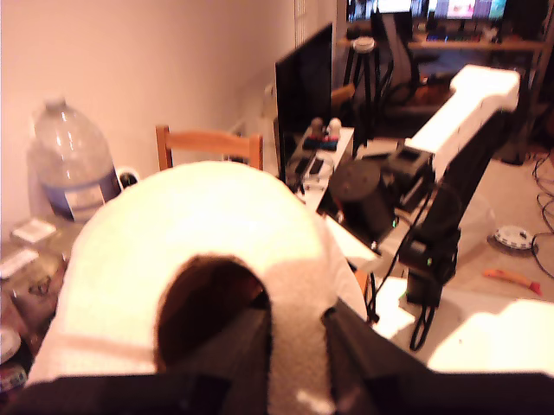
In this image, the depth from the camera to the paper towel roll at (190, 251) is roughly 4.0 inches.
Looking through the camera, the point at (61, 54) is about 35.0 inches away.
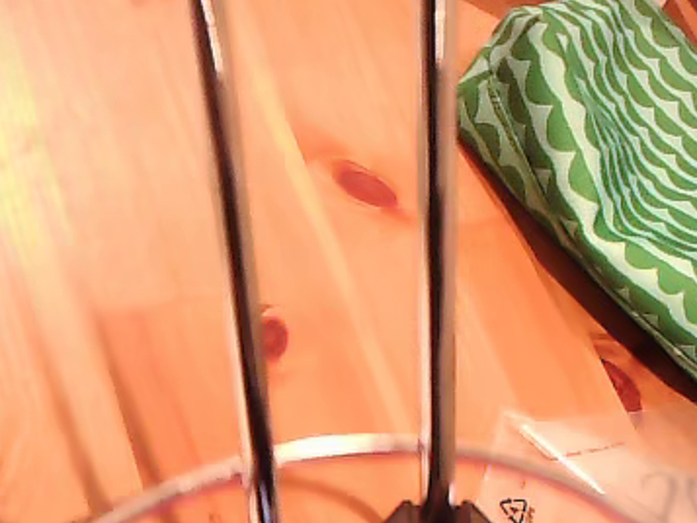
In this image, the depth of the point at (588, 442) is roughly 12.7 inches.
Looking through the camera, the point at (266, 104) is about 14.6 inches away.
